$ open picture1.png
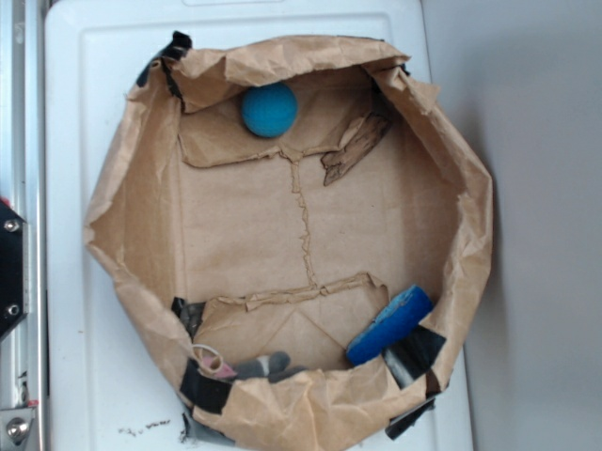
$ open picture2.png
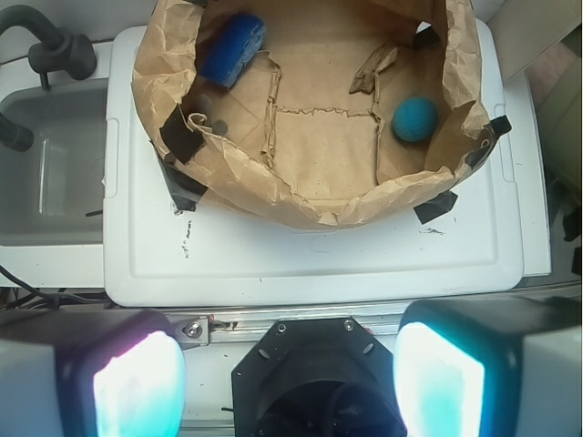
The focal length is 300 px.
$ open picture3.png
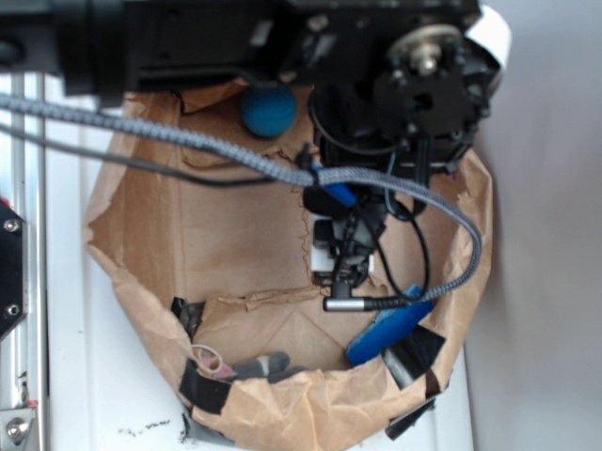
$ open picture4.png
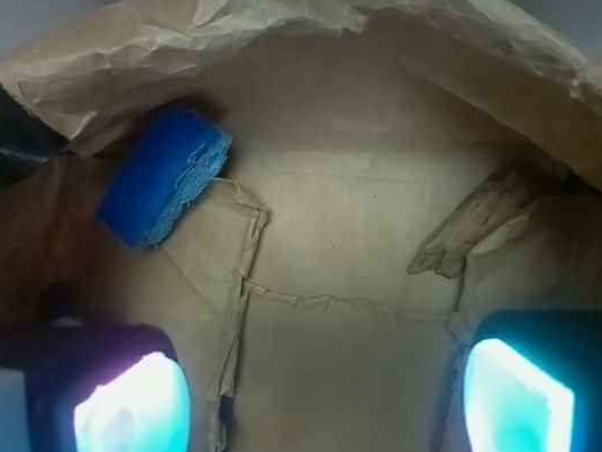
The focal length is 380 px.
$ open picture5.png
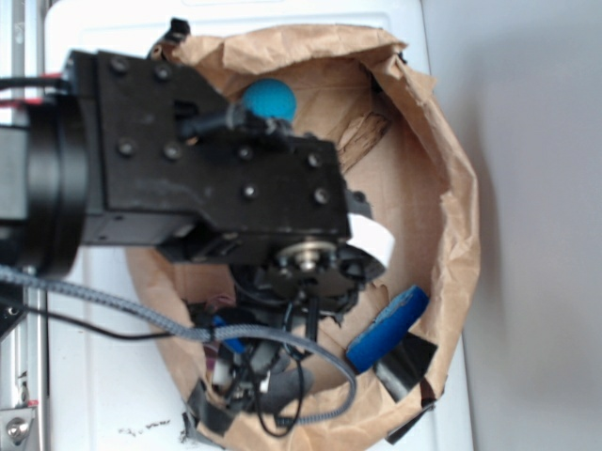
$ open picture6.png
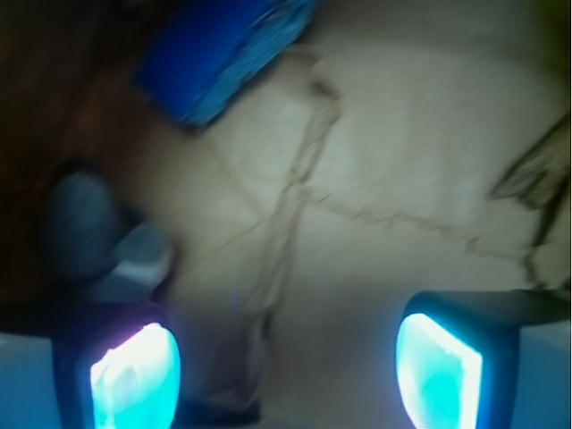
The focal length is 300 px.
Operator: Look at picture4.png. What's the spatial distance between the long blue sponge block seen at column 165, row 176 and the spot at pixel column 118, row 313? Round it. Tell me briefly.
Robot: approx 9 centimetres
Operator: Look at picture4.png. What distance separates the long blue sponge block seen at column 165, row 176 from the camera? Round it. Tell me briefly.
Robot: Somewhere near 17 centimetres.
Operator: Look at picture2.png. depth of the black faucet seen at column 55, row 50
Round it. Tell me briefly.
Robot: Around 28 centimetres.
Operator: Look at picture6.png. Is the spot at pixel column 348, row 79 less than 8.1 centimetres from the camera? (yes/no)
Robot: No
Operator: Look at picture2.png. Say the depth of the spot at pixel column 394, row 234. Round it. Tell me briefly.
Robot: Estimated at 30 centimetres.
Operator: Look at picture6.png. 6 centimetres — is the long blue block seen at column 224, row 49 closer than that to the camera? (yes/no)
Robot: No
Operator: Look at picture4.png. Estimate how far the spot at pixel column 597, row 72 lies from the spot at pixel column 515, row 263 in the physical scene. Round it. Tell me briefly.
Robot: Looks like 11 centimetres.
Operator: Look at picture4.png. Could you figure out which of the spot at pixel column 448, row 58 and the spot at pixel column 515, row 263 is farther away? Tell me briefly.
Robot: the spot at pixel column 515, row 263
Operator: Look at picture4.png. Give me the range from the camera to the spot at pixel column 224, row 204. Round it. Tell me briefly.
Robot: It's 20 centimetres away.
